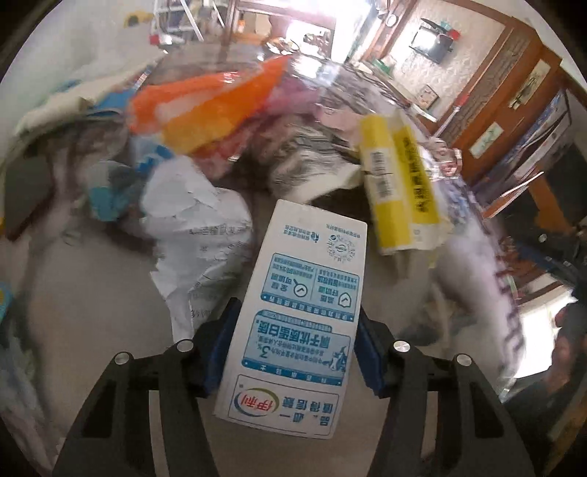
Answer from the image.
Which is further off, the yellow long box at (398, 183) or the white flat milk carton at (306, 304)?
the yellow long box
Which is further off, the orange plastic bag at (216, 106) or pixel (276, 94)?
pixel (276, 94)
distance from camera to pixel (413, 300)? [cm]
17.6cm
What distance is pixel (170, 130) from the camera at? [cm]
9.4cm
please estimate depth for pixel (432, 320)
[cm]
17.2cm
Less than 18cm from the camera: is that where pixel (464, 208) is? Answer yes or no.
no
